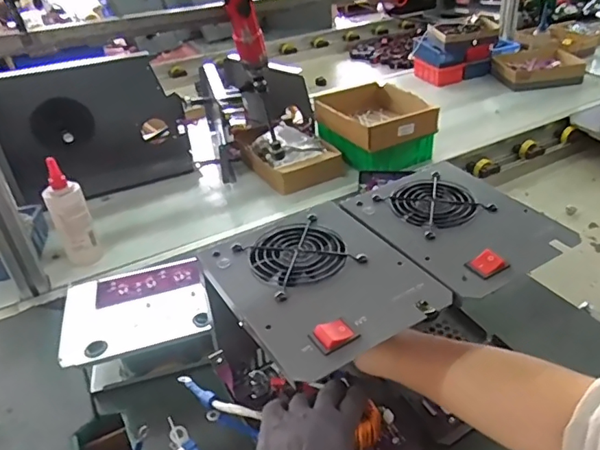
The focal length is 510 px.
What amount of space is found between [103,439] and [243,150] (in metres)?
0.66

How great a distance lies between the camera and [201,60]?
5.822ft

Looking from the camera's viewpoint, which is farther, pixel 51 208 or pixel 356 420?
pixel 51 208

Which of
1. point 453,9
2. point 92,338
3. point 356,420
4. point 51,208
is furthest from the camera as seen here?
point 453,9

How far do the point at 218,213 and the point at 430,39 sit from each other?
0.82 meters

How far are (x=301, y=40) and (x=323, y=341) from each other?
1.73 metres

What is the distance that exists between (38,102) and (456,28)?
3.364ft

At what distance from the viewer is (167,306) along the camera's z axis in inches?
25.44

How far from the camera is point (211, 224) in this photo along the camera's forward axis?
2.995 ft

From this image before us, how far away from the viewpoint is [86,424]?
1.971ft

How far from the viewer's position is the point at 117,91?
1.04 metres

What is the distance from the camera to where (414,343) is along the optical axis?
18.61 inches

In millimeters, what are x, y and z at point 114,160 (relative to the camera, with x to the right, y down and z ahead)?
(-380, -132, 1082)

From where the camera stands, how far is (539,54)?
1378 mm

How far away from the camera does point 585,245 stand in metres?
0.91

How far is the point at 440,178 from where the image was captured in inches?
21.42

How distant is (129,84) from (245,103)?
241 millimetres

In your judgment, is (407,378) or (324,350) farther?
(407,378)

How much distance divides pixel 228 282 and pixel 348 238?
0.380ft

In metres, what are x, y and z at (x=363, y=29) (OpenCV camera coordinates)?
(0.256, -0.782, 2.027)

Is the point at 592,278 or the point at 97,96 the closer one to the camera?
the point at 592,278

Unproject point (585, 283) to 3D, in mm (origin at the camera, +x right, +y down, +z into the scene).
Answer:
(481, 99, 828)

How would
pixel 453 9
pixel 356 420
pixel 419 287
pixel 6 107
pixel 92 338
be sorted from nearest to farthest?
pixel 419 287 → pixel 356 420 → pixel 92 338 → pixel 6 107 → pixel 453 9
